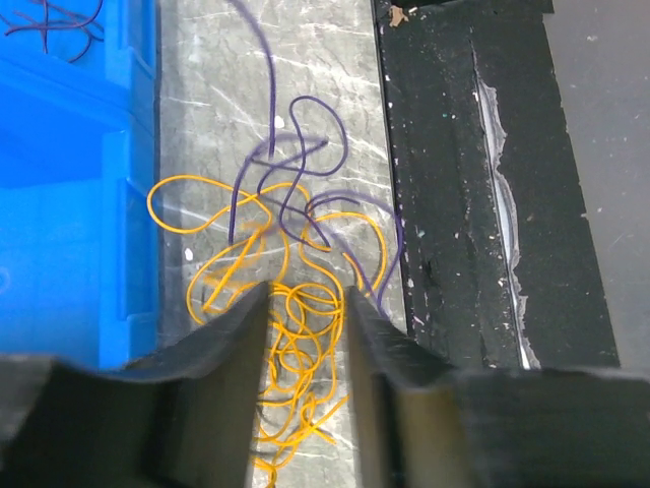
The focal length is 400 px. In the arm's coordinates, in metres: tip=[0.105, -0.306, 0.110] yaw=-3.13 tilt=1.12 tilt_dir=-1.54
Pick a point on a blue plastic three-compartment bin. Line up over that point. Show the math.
Blue plastic three-compartment bin: pixel (79, 243)
Spot straight below the gripper: (323, 313)
Gap right in the picture ≈ -0.159 m
Gap up in the picture ≈ 0.043 m
Picture right, in the arm's axes = (cos(yaw), sin(yaw)) = (cos(-3.13), sin(-3.13)) = (-1.000, -0.012)
Picture up, in the arm's axes = (-sin(yaw), cos(yaw)) = (0.012, -1.000)
Move = gap right × picture right + gap up × picture up = -0.159 × (-1.000, -0.012) + 0.043 × (0.012, -1.000) = (0.160, -0.041) m
Goal = tip + move = (0.105, -0.306) + (0.160, -0.041) = (0.265, -0.347) m
Length of the move = √(0.160² + (-0.041)²) = 0.165 m
Lined up before the move (within 0.02 m)? 0.165 ≥ 0.02, so no
